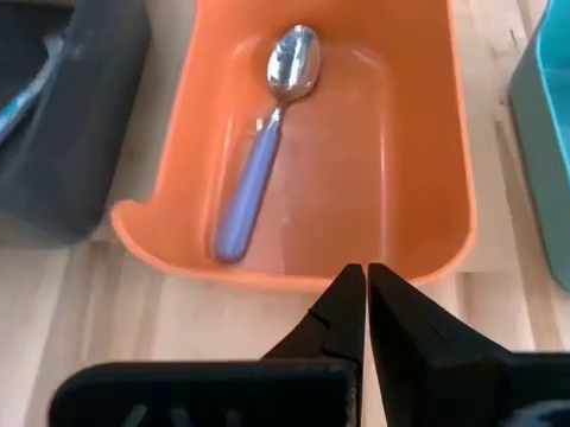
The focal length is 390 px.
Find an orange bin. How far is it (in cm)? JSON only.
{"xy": [301, 254], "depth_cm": 22.3}
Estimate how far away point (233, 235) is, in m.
0.217
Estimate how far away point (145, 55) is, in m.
0.267
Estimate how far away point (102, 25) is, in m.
0.199
